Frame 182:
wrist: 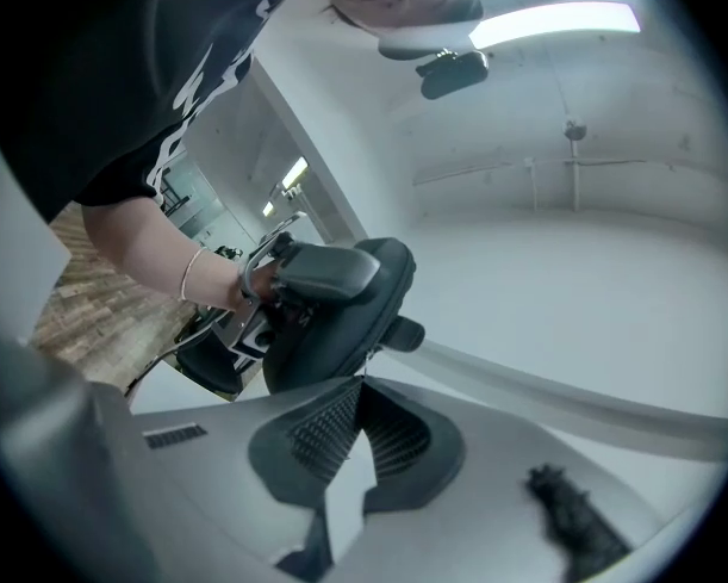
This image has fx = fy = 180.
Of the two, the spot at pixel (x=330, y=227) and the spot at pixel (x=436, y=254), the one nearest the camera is the spot at pixel (x=436, y=254).
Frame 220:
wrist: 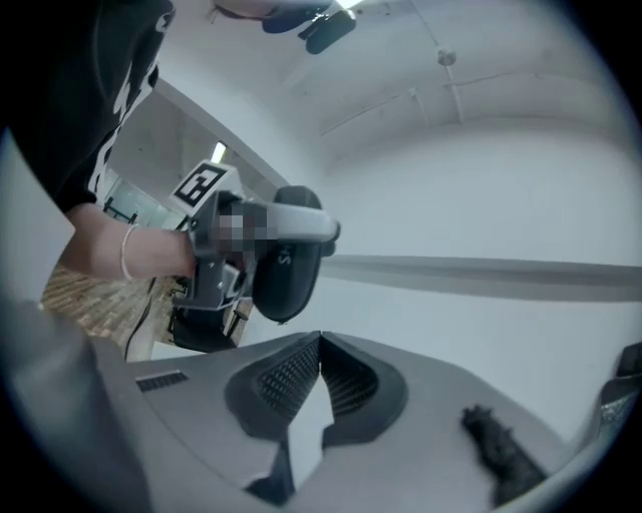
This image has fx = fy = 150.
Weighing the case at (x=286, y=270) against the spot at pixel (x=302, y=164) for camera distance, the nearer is the case at (x=286, y=270).
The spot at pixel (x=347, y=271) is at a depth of 1.26 metres.
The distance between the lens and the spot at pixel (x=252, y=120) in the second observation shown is 1.20 metres.
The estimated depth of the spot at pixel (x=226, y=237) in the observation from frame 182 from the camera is 5.06 metres.
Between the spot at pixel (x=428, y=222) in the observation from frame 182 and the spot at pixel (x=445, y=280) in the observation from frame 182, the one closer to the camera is the spot at pixel (x=445, y=280) in the observation from frame 182.
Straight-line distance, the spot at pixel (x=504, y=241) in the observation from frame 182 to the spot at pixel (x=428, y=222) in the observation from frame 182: 1.07 metres.
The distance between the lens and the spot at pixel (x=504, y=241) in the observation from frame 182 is 1.22 metres.
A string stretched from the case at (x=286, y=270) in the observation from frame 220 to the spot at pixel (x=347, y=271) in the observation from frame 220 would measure 1.15 metres.
